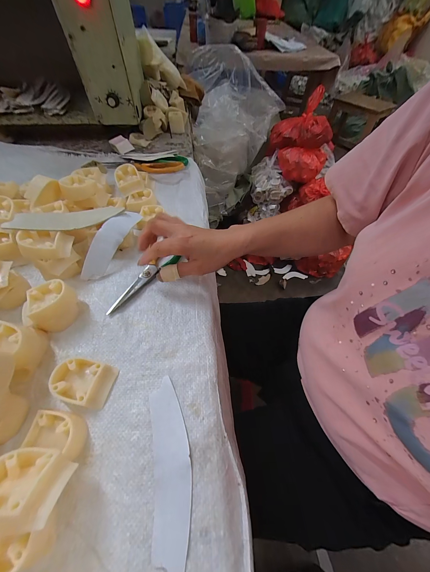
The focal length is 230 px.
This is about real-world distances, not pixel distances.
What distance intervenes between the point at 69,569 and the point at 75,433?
94mm

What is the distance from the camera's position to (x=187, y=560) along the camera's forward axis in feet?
0.607

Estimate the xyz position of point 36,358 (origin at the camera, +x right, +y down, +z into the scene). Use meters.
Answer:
(-0.207, 0.084, 0.263)

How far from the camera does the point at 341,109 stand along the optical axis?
164.3 cm

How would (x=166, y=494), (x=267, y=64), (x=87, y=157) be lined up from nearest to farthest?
(x=166, y=494), (x=87, y=157), (x=267, y=64)

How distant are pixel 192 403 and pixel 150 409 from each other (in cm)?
4.6

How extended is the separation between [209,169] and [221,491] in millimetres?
1069

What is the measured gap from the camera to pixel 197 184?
0.487m

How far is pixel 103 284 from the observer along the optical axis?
13.37 inches

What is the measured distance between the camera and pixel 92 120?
1.812 feet

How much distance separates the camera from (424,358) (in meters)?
0.172

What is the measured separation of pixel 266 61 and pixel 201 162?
719mm

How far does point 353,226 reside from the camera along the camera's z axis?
29.3cm

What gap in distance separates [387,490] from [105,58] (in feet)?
2.660

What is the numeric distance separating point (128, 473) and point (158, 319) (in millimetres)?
163

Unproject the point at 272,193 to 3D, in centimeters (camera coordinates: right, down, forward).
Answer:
(28.6, -45.9, 112.1)

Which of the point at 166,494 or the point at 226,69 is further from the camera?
the point at 226,69

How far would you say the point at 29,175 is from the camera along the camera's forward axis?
20.10 inches

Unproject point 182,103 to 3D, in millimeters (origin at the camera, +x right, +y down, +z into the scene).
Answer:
(-88, -500, 620)

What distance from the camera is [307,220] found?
31.8cm

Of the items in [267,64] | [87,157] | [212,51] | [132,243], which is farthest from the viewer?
[267,64]

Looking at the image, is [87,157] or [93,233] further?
[87,157]
